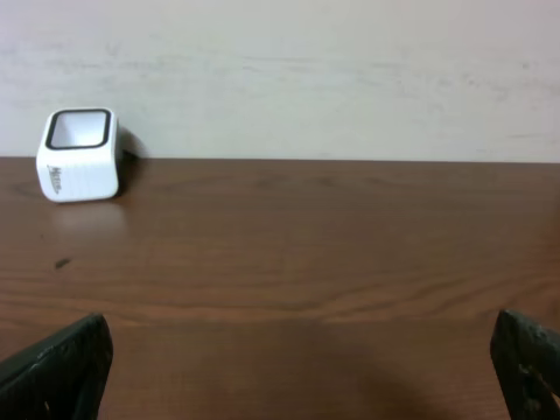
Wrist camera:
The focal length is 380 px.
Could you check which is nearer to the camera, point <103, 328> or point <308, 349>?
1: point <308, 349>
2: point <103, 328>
2
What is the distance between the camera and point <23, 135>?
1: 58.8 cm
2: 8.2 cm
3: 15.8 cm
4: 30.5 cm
1
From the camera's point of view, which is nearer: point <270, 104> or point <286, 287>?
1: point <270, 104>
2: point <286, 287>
2
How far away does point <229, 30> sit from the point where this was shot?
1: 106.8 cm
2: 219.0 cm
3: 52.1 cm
3
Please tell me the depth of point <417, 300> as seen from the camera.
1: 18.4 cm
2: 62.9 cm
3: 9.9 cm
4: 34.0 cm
4
